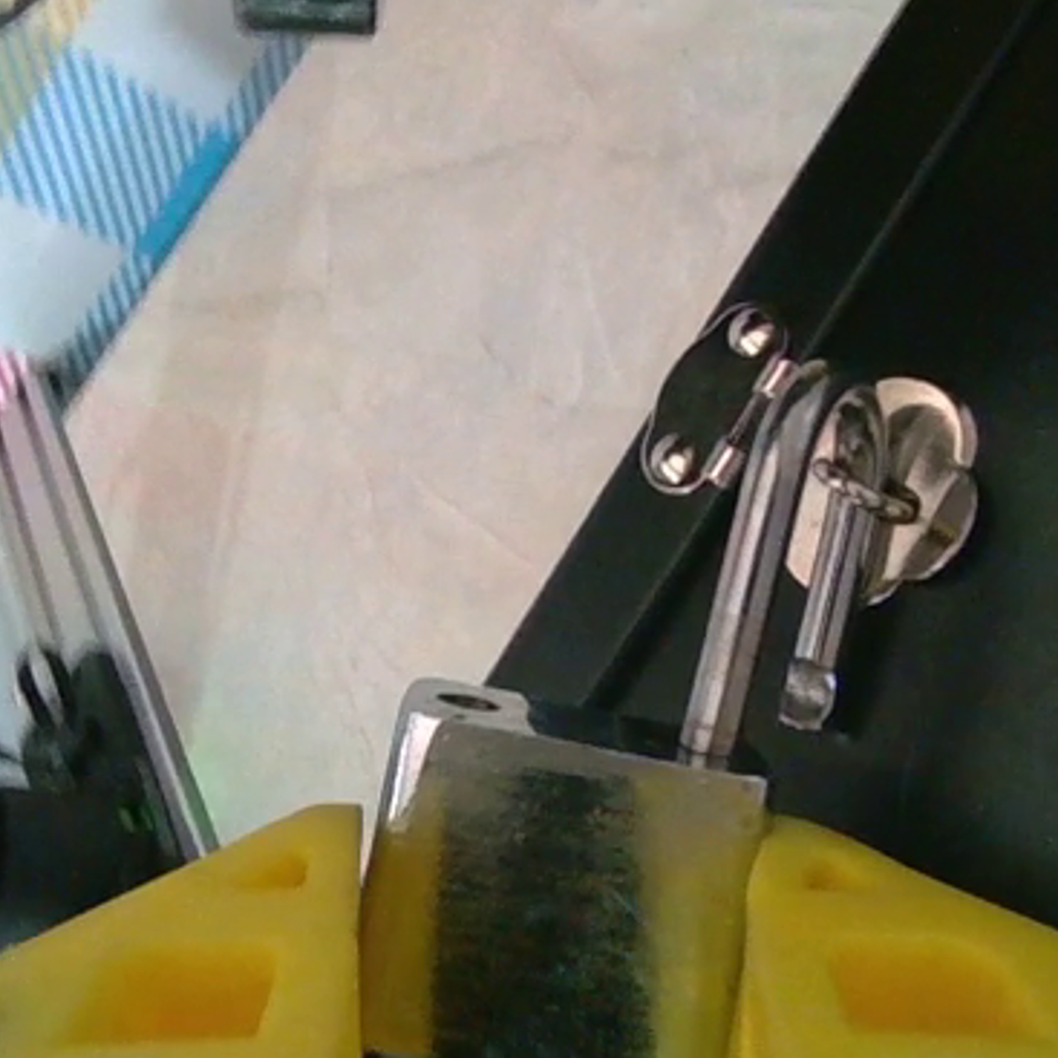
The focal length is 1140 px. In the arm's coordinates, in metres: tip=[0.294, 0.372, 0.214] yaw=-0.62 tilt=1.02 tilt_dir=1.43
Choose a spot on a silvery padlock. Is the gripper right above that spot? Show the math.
Silvery padlock: at (546, 915)
Spot straight below the gripper: (549, 883)
Gap right in the image ≈ 0.007 m
Gap up in the image ≈ -0.003 m
Image right, in the arm's axes = (cos(yaw), sin(yaw)) = (cos(-0.62), sin(-0.62)) = (0.814, -0.581)
Image up, in the arm's axes = (-sin(yaw), cos(yaw)) = (0.581, 0.814)
Move = gap right × image right + gap up × image up = 0.007 × (0.814, -0.581) + (-0.003) × (0.581, 0.814) = (0.004, -0.007) m
Target = tip + move = (0.294, 0.372) + (0.004, -0.007) = (0.298, 0.365) m
Length of the move = √(0.004² + (-0.007)²) = 0.008 m
Lined up (within 0.02 m)? 0.008 < 0.02, so yes
